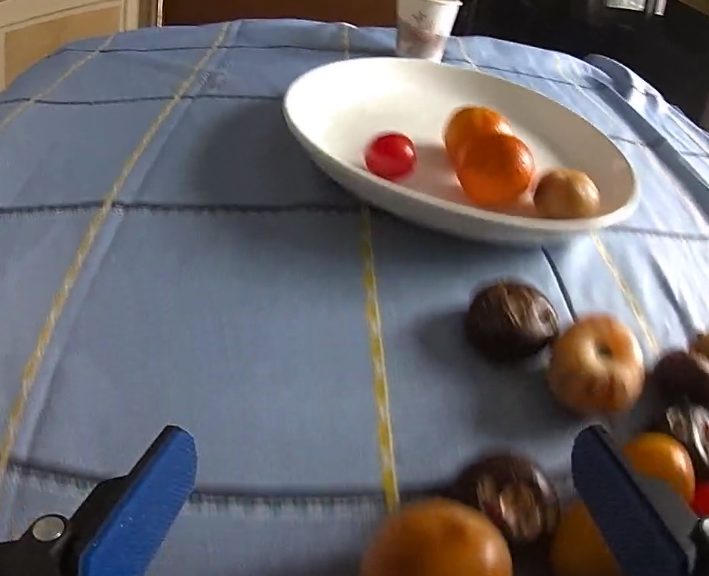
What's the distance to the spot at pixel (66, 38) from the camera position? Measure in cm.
It's about 97.7 cm away.
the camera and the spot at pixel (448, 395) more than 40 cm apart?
no
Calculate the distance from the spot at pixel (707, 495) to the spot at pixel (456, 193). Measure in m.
That's roughly 0.222 m.
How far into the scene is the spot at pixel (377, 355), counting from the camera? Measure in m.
0.199 m or so.
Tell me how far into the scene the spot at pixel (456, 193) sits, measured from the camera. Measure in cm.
Depth: 28.4 cm.
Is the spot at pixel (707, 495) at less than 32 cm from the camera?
yes
